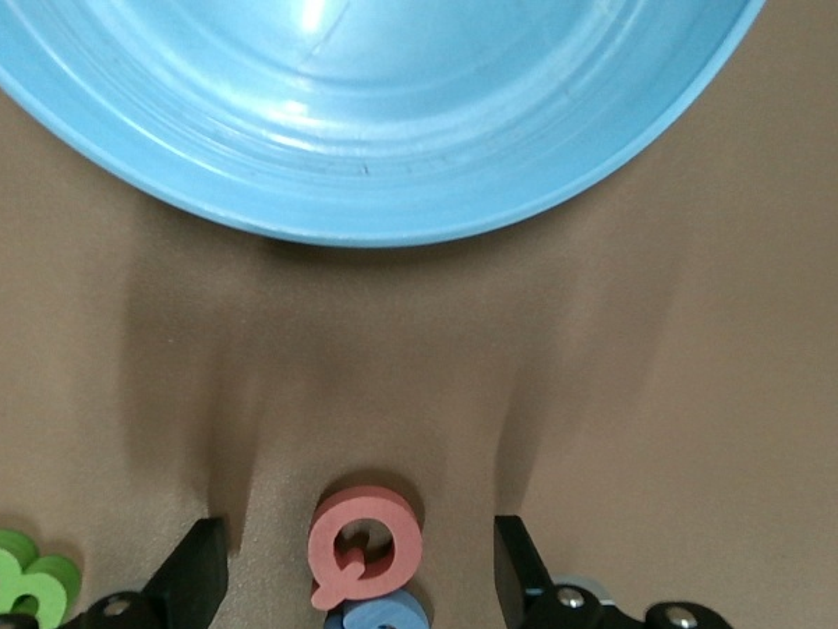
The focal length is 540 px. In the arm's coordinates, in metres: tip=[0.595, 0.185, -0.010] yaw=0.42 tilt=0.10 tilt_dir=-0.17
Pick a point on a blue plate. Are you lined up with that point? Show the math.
Blue plate: at (364, 126)
Spot straight below the gripper: (359, 533)
Error right in the picture ≈ 0.004 m
Error up in the picture ≈ 0.117 m
Picture right, in the arm's axes = (cos(yaw), sin(yaw)) = (cos(0.42), sin(0.42)) = (0.913, 0.408)
Picture up, in the arm's axes = (-sin(yaw), cos(yaw)) = (-0.408, 0.913)
Move = error right × picture right + error up × picture up = 0.004 × (0.913, 0.408) + 0.117 × (-0.408, 0.913) = (-0.044, 0.108) m
New position = tip + move = (0.595, 0.185) + (-0.044, 0.108) = (0.551, 0.293) m
Length of the move = √((-0.044)² + 0.108²) = 0.117 m
Lined up (within 0.02 m)? 0.117 ≥ 0.02, so no
